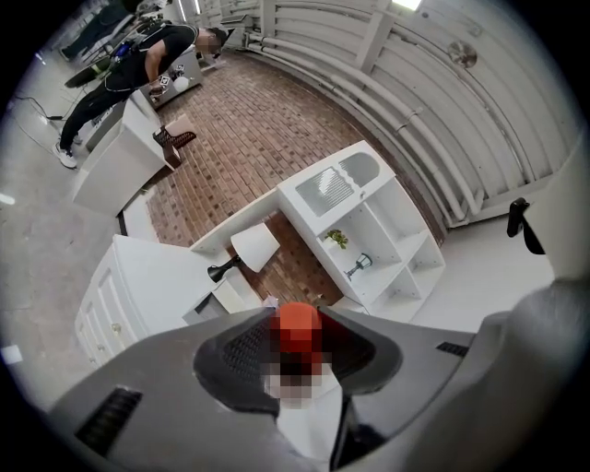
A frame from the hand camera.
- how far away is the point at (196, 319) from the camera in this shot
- Approx. 30.8 cm.
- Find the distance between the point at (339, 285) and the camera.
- Approx. 75.8 cm.
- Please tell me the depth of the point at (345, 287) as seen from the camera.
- Approx. 67.3 cm.
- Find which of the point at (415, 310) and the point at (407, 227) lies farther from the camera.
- The point at (407, 227).
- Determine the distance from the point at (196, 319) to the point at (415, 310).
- Approx. 101.8 cm.
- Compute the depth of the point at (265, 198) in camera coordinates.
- Approx. 65.0 cm.
